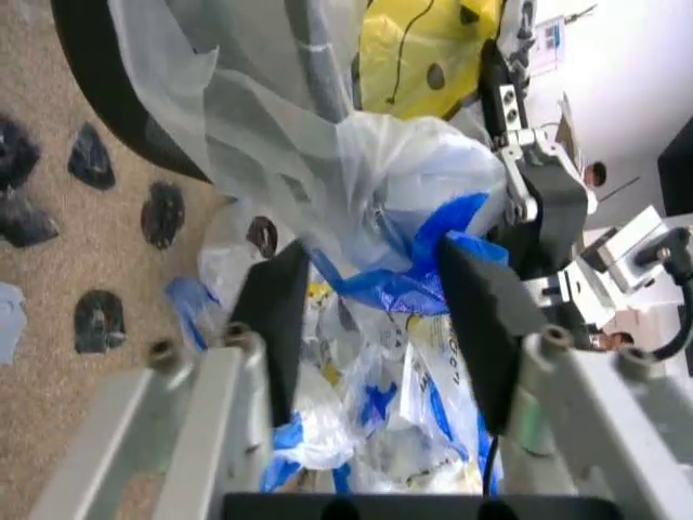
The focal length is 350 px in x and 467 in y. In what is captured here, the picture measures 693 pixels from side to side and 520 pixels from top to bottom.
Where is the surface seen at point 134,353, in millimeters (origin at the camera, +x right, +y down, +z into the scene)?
(-265, 88, 441)

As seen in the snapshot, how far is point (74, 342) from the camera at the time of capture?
381mm

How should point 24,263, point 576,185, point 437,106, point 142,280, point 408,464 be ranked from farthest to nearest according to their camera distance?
point 408,464 > point 142,280 > point 24,263 > point 437,106 > point 576,185

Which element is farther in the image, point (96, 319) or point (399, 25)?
point (96, 319)

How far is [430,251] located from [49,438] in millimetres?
421

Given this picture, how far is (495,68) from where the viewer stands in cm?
23.8

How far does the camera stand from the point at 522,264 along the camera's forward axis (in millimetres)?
199

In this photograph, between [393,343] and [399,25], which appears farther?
[393,343]

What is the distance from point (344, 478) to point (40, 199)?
0.573 metres

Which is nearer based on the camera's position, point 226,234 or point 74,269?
point 74,269

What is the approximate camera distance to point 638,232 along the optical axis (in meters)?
0.201

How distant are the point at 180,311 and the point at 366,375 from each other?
32.0 cm

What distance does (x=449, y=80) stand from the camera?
24.3 centimetres

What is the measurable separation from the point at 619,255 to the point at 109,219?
50.4cm

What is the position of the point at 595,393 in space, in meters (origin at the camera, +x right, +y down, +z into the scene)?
(0.049, 0.019, 0.068)

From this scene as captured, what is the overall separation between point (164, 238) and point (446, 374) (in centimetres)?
49.3

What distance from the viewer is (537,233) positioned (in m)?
0.186

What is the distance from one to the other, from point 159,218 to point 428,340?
50.1 cm

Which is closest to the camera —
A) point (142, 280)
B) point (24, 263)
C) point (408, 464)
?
point (24, 263)

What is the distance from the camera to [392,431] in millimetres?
685

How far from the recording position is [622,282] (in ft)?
0.654

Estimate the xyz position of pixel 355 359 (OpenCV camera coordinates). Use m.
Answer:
(0.021, 0.131, 0.630)

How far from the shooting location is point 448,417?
2.127 feet
